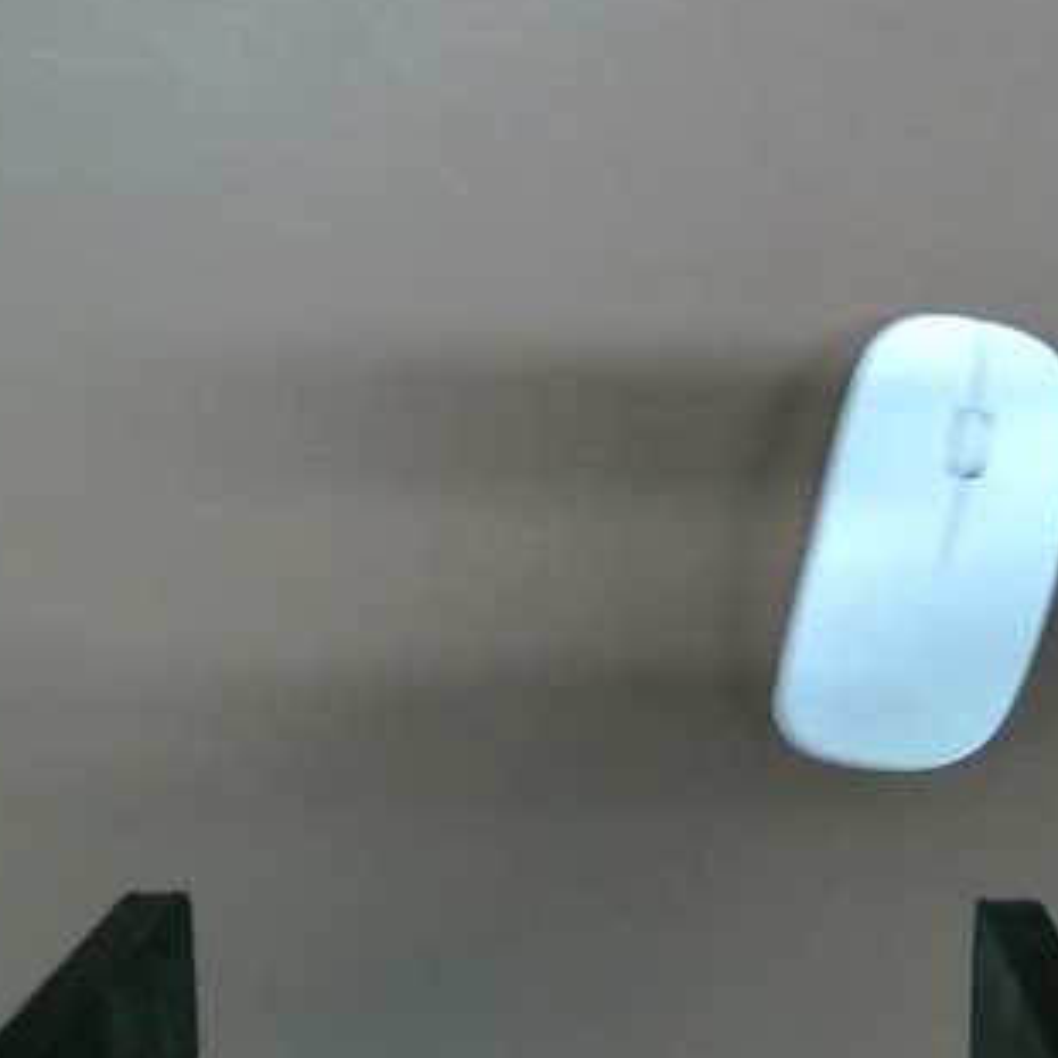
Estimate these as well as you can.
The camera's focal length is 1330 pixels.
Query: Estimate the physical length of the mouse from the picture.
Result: 0.116 meters
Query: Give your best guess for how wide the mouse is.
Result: 0.061 meters
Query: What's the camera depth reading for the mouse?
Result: 0.317 meters
